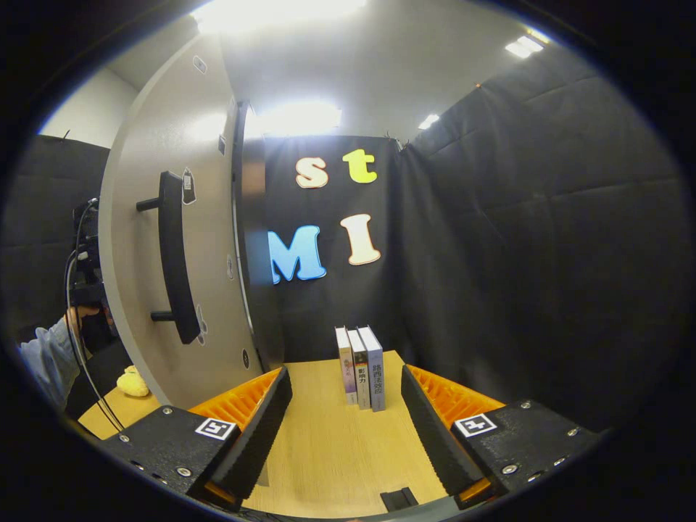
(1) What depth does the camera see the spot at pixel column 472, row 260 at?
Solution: From where the picture was taken, the spot at pixel column 472, row 260 is about 82.9 cm away.
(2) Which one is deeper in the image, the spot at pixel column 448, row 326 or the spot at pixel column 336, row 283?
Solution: Measured from the camera, the farther of the spot at pixel column 336, row 283 and the spot at pixel column 448, row 326 is the spot at pixel column 336, row 283.
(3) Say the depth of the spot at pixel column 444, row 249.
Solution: From the lens, the spot at pixel column 444, row 249 is about 96.9 cm away.
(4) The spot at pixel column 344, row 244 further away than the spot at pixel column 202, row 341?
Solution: Yep.
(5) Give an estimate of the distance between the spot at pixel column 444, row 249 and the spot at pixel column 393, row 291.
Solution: Going straight from the spot at pixel column 444, row 249 to the spot at pixel column 393, row 291 covers 35.8 cm.
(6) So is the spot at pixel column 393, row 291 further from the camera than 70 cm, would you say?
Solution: Yep.
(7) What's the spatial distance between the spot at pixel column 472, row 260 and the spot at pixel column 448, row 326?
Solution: A straight line from the spot at pixel column 472, row 260 to the spot at pixel column 448, row 326 would be 33.3 cm long.
